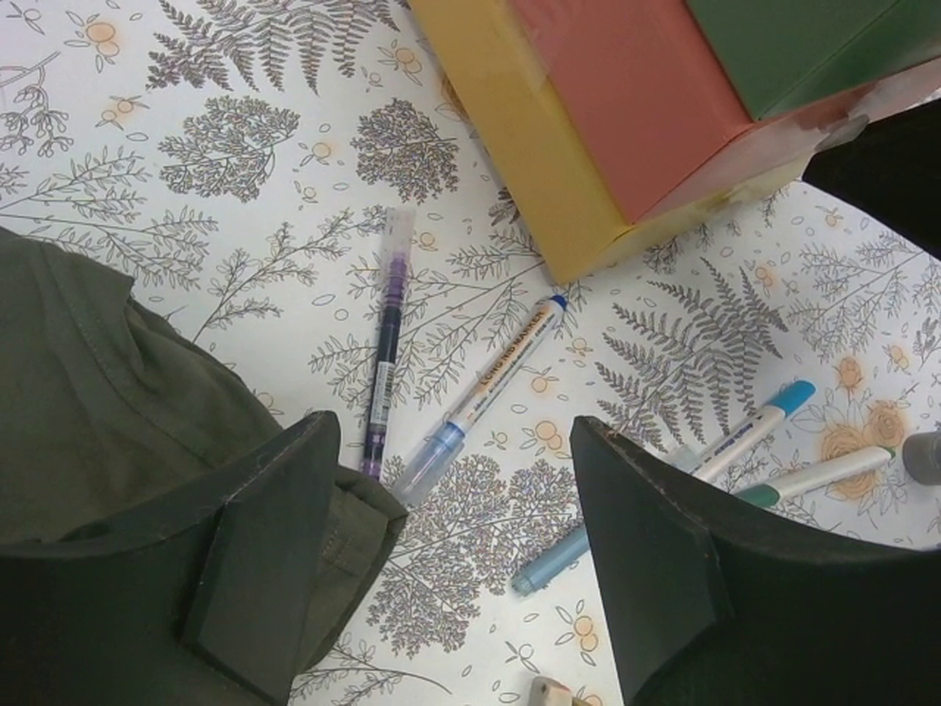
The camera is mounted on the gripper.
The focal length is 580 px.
Measured at the fingertips, my distance to the purple pen at (x=400, y=221) is 18 centimeters.
The sideways correction needed to align the end effector with the pale blue pen at (x=756, y=427) is 17 centimeters to the right.
Counting only the direction the gripper points, the pale blue pen at (x=756, y=427) is ahead of the jaw tips by 9 centimeters.
From the fingertips, the distance to the dark green cloth at (x=119, y=412) comes to 14 centimeters.
